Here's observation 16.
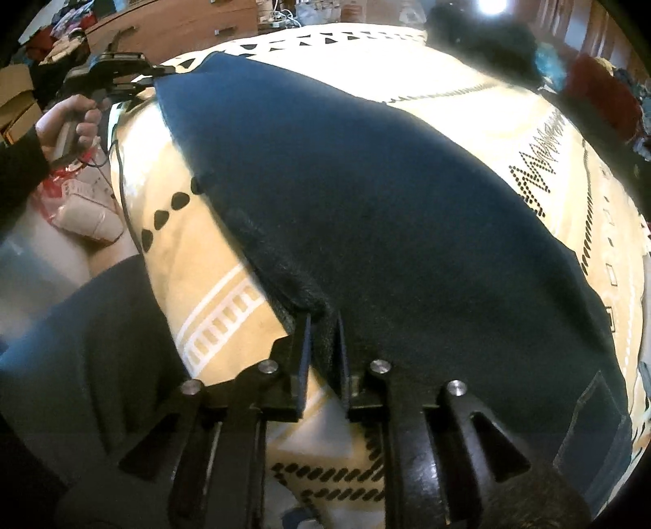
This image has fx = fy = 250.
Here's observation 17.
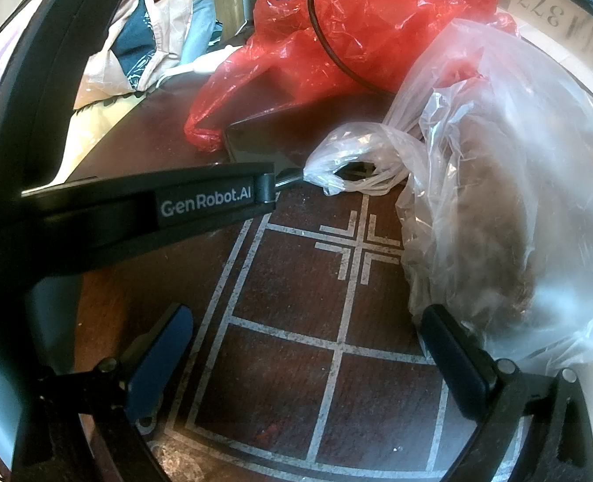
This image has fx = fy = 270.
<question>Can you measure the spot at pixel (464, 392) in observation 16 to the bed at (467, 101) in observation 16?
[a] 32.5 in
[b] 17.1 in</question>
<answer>[b]</answer>
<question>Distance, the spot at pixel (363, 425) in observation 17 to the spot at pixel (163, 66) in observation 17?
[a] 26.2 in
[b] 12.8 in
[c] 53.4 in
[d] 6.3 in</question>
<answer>[b]</answer>
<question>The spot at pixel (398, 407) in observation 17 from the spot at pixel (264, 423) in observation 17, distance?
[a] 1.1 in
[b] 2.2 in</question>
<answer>[b]</answer>
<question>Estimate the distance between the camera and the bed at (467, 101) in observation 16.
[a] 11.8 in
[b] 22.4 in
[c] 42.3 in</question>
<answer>[a]</answer>
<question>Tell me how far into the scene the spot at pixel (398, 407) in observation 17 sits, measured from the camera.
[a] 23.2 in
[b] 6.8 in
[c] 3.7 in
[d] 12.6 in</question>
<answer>[c]</answer>
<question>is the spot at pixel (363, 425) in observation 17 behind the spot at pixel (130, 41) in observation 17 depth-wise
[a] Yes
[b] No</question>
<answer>[b]</answer>
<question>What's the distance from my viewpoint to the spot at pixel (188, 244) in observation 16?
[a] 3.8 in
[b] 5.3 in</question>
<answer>[b]</answer>
